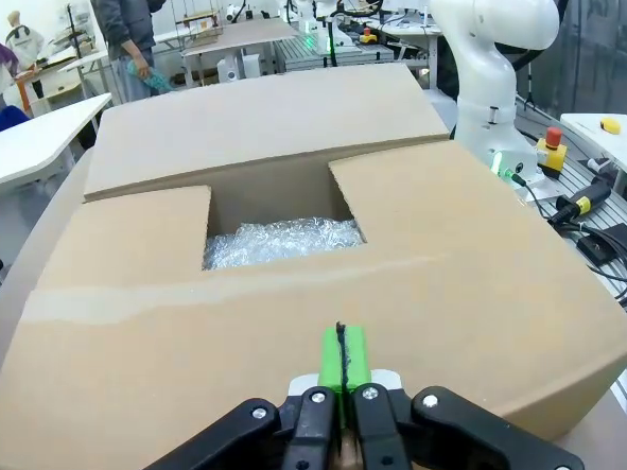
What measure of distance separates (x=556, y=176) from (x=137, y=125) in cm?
81.3

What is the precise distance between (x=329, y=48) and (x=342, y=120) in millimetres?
1827

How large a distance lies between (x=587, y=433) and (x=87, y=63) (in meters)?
3.50

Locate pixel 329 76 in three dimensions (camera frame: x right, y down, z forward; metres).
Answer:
(0.017, -0.163, 0.375)

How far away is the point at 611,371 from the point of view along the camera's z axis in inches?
5.38

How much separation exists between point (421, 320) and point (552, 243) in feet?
0.35

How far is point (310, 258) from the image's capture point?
206 millimetres

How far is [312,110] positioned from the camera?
1.136ft

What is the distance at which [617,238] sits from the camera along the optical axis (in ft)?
1.78

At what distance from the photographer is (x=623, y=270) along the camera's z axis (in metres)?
0.50

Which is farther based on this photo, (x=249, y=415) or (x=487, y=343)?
(x=487, y=343)

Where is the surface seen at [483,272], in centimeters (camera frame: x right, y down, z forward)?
(8.8, 1.9, 18.6)

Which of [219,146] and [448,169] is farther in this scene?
[219,146]

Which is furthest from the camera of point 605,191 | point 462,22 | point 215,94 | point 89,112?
point 89,112

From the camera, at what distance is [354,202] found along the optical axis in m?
0.27

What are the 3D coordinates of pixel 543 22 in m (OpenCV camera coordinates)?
(0.341, -0.314, 0.434)

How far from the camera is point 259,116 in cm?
34.3

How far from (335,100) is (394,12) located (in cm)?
212.0

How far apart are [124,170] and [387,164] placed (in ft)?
0.75

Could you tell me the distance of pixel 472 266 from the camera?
0.625 feet

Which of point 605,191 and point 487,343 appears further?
point 605,191

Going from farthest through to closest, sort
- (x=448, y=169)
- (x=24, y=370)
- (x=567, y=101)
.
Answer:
(x=567, y=101) > (x=448, y=169) > (x=24, y=370)

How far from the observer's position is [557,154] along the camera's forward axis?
2.353 feet
